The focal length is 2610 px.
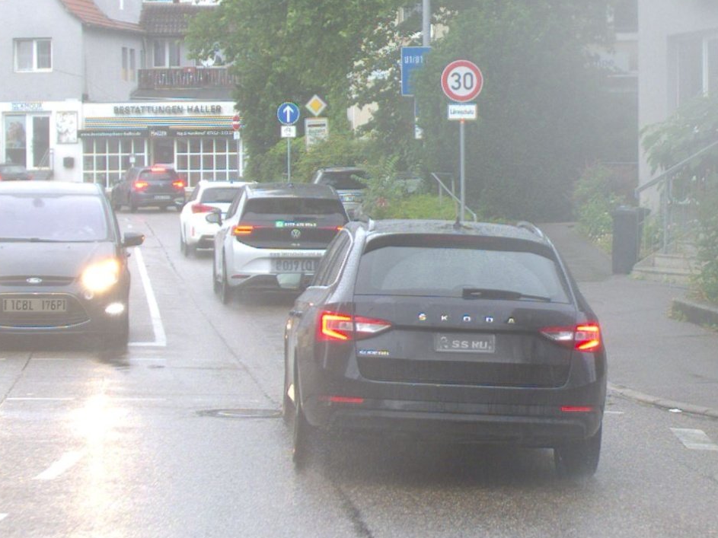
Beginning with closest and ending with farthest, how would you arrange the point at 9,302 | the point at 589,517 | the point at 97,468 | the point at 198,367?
the point at 589,517 < the point at 97,468 < the point at 198,367 < the point at 9,302

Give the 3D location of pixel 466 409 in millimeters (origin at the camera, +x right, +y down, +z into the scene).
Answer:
(572, 744, 13893)

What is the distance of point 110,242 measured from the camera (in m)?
25.5

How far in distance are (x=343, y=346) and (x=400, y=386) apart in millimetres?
388

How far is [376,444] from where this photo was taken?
13897 mm

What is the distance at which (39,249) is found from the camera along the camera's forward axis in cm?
2515

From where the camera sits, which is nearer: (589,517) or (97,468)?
(589,517)

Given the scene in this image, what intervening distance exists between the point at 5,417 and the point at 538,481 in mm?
4945

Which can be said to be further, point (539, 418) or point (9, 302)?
point (9, 302)

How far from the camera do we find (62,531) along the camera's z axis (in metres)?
12.1

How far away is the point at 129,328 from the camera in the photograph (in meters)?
24.9

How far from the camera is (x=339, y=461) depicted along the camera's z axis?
13976 mm

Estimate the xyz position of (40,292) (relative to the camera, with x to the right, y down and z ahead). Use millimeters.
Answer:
(-3012, 224, 24803)

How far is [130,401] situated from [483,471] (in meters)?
5.58

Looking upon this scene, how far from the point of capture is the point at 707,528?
13.1 meters

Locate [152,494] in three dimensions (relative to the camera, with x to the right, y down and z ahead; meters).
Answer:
(-1.09, 1.18, 13.80)

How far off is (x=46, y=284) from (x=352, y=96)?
41308 mm

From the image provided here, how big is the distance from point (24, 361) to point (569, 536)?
11.2m

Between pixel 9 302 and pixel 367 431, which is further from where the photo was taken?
pixel 9 302

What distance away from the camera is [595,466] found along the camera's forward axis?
14461 mm

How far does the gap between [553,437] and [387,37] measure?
46.2 m

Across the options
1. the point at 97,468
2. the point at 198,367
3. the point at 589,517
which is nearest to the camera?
the point at 589,517

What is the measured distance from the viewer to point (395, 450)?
630 inches
